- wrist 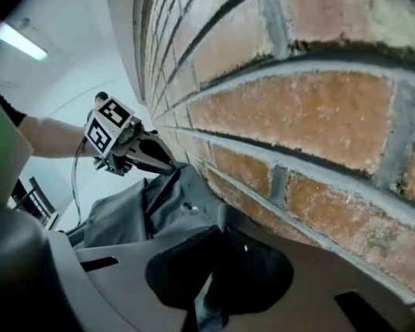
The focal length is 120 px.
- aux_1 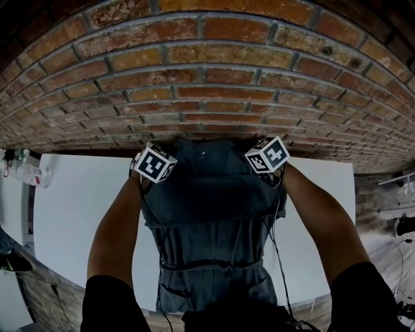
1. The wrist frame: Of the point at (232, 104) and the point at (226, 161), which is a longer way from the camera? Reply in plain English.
I think the point at (226, 161).
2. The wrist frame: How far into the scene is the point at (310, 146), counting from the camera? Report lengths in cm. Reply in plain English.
I'd estimate 5.2 centimeters.
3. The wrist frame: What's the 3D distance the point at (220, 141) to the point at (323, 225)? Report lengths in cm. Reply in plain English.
Roughly 13.8 centimeters.
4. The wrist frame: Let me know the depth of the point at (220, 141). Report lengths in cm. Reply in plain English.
14.7 centimeters, roughly.
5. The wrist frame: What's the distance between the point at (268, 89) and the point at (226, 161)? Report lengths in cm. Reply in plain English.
10.2 centimeters
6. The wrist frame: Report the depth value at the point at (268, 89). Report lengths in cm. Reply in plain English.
Maybe 6.2 centimeters.
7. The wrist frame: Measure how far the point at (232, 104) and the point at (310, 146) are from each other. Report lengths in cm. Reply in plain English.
Around 7.4 centimeters, point to point.
